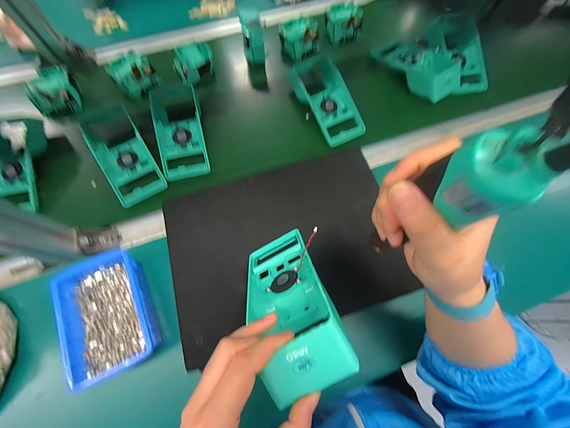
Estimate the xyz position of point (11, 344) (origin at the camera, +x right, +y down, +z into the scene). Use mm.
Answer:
(-368, 176, 334)

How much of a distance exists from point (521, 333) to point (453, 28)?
62.0 cm

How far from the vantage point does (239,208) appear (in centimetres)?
38.8

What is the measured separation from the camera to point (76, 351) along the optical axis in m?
0.311

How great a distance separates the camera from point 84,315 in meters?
0.338

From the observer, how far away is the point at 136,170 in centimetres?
43.4

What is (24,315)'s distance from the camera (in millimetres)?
361

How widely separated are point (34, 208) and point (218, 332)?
377 mm

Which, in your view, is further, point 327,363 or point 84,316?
point 84,316

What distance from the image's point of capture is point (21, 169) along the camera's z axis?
0.428 m

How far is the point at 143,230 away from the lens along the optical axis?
0.411m

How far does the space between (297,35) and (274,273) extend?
1.699 feet

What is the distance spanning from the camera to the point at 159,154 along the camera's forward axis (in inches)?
17.30

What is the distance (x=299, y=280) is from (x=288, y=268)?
0.101 ft

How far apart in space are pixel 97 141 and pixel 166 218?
8.40 inches

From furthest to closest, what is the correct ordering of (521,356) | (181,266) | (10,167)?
(10,167), (181,266), (521,356)

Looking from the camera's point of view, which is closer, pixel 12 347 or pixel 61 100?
pixel 12 347

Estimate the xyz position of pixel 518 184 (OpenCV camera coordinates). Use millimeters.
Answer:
(106, -13, 112)

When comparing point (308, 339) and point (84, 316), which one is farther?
point (84, 316)

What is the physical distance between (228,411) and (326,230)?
0.893ft

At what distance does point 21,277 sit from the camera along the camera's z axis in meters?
0.370

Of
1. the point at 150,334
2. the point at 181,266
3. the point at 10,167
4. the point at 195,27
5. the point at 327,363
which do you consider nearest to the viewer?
the point at 327,363

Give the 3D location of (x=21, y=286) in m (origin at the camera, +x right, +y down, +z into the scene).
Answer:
(-0.405, 0.111, 0.381)
